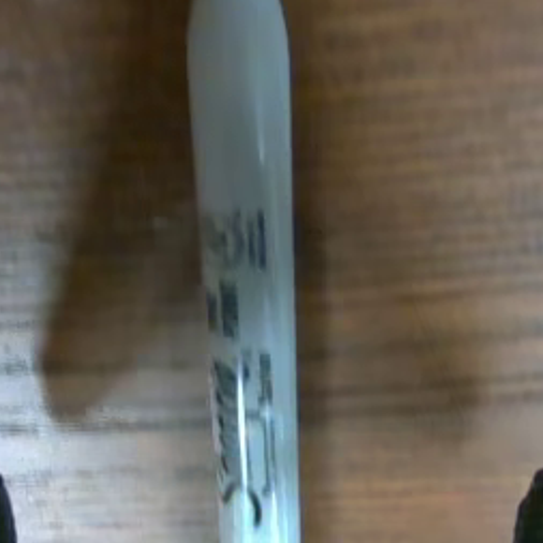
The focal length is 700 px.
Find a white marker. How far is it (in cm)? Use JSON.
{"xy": [239, 41], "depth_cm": 7.5}
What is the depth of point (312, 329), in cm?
9.8
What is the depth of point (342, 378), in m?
0.102
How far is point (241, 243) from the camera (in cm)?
8.1
